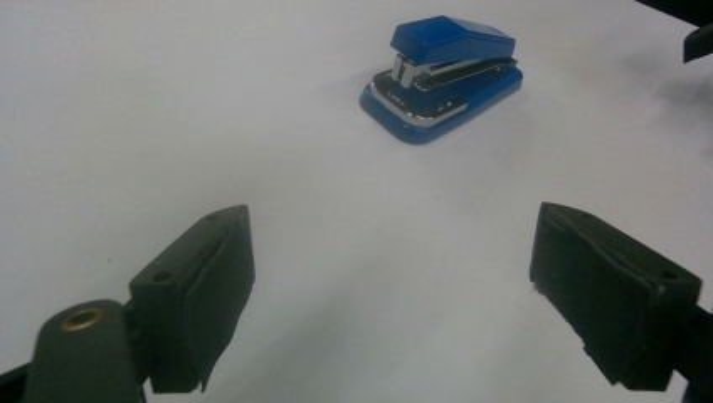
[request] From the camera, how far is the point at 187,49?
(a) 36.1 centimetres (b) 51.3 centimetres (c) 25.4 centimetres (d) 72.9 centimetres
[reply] c
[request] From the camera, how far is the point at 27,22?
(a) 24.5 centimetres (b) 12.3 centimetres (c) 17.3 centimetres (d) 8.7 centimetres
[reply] a
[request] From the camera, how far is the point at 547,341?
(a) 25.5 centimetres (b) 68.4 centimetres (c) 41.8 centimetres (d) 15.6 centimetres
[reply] d
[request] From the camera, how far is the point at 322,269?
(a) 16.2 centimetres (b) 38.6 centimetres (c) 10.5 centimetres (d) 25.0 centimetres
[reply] a
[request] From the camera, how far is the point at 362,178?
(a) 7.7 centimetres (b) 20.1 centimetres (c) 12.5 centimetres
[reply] b
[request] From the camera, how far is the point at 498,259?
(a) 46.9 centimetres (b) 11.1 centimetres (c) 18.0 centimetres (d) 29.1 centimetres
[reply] c
